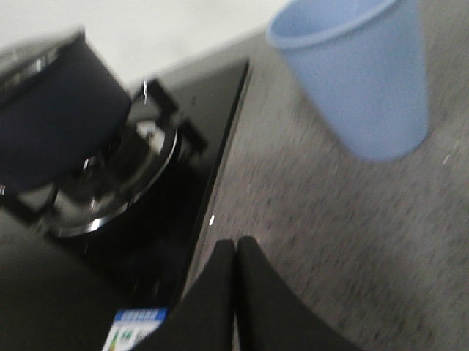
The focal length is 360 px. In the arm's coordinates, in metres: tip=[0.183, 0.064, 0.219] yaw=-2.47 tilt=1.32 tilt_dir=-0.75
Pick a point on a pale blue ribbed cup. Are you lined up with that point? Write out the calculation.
Pale blue ribbed cup: pixel (352, 51)
Spot straight below the gripper: below the picture
Error right in the picture ≈ 0.068 m
Error up in the picture ≈ 0.102 m
Picture right, in the arm's axes = (cos(yaw), sin(yaw)) = (cos(-2.47), sin(-2.47)) = (-0.783, -0.622)
Picture up, in the arm's axes = (-sin(yaw), cos(yaw)) = (0.622, -0.783)
Move = error right × picture right + error up × picture up = 0.068 × (-0.783, -0.622) + 0.102 × (0.622, -0.783) = (0.010, -0.122) m
Goal = tip + move = (0.183, 0.064) + (0.010, -0.122) = (0.193, -0.058) m
Length of the move = √(0.010² + (-0.122)²) = 0.122 m
Lined up (within 0.02 m)? 0.122 ≥ 0.02, so no
